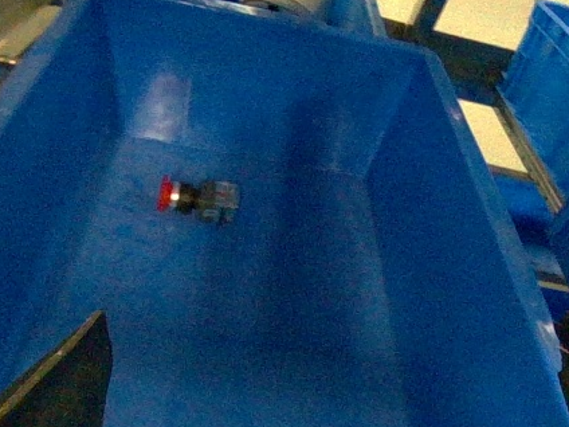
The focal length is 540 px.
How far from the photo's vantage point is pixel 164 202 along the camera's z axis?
52.8cm

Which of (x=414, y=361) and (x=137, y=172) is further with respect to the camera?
(x=137, y=172)

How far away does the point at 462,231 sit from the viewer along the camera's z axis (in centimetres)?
40.6

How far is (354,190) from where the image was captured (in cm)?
63.2

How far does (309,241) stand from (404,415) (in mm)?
198

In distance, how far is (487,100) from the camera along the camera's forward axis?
1038 mm

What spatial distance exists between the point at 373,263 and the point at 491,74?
0.64m

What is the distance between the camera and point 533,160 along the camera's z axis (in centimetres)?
84.3

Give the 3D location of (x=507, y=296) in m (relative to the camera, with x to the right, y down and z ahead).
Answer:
(0.139, 0.052, 0.335)

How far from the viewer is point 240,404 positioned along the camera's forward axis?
1.369 ft

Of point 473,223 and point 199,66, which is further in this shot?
point 199,66

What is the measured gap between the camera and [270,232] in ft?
1.83

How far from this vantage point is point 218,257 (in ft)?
1.71

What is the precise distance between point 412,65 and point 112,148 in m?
0.33

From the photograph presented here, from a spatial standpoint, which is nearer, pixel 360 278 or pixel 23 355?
pixel 23 355

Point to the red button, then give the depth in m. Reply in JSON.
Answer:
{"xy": [196, 196], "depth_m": 0.537}

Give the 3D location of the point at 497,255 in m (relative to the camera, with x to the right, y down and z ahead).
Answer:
(0.140, 0.028, 0.355)

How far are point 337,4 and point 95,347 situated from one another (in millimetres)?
821
